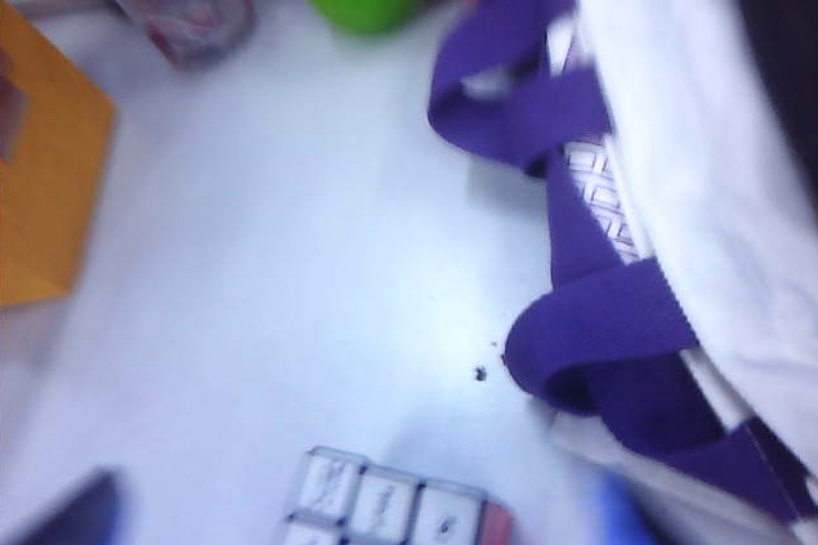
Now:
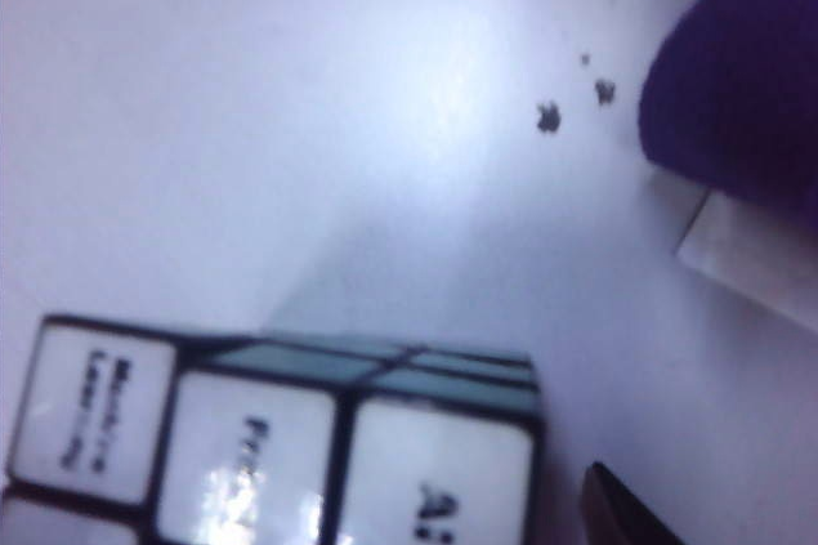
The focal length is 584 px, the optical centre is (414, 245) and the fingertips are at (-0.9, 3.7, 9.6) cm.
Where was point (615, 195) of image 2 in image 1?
[514, 412]
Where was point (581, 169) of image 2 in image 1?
[497, 399]
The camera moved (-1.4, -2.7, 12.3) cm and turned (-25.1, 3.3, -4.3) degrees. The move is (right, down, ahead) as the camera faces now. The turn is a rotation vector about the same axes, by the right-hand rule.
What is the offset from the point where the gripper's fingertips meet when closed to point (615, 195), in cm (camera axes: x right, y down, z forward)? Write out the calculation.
Match in image 1: (514, 412)
Lens distortion: small
Without the rotation = (514, 412) rotated by (25.1, -3.3, 4.3) degrees = (474, 156)
Disparity in x = 474 - 615 = -141 px
Pixels from centre = 474 - 414 = 60 px
Depth = (focal length × move right - pixels from centre × move ahead) / disparity = (584 × (-1.4) - 60 × 12.3) / (-141) = (-817.6 - 738) / (-141) = -1555.6 / (-141) = 11.0 cm
Right of the camera = (x - centre x) × depth / focal length = (615 - 414) × 11.0 / 584 = 3.8 cm
Down from the camera = (y - centre y) × depth / focal length = (195 - 245) × 11.0 / 584 = -0.9 cm
Offset = (right, down, depth) - fingertips = (3.8, -0.9, 11.0) - (-0.9, 3.7, 9.6) = (4.7, -4.6, 1.4) cm
Would the fingertips close on that exact spot? no
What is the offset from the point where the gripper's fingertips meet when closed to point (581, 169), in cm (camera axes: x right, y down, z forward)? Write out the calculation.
Match in image 1: (497, 399)
Lens distortion: small
Without the rotation = (497, 399) rotated by (25.1, -3.3, 4.3) degrees = (459, 143)
Disparity in x = 459 - 581 = -122 px
Pixels from centre = 459 - 414 = 45 px
Depth = (focal length × move right - pixels from centre × move ahead) / disparity = (584 × (-1.4) - 45 × 12.3) / (-122) = (-817.6 - 553.5) / (-122) = -1371.1 / (-122) = 11.2 cm
Right of the camera = (x - centre x) × depth / focal length = (581 - 414) × 11.2 / 584 = 3.2 cm
Down from the camera = (y - centre y) × depth / focal length = (169 - 245) × 11.2 / 584 = -1.5 cm
Offset = (right, down, depth) - fingertips = (3.2, -1.5, 11.2) - (-0.9, 3.7, 9.6) = (4.1, -5.2, 1.6) cm
Would the fingertips close on that exact spot? no
